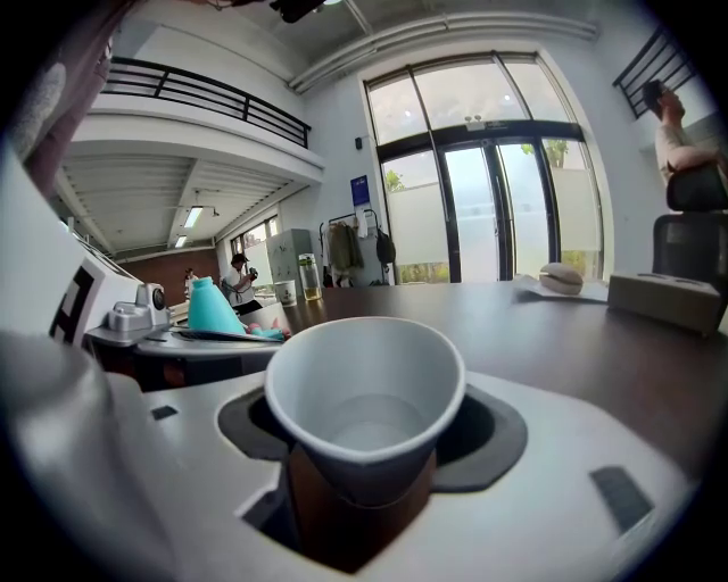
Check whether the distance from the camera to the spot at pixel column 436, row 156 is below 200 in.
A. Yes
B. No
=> A
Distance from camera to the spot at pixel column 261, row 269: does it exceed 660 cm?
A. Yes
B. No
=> B
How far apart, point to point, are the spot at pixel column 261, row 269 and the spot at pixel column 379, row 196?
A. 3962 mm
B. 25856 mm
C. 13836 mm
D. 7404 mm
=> A
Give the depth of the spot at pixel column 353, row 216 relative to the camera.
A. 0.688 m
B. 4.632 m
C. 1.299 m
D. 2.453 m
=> D
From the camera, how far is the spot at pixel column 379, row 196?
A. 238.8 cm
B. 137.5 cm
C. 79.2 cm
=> A
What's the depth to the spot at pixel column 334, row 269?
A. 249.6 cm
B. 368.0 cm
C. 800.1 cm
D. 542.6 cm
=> A
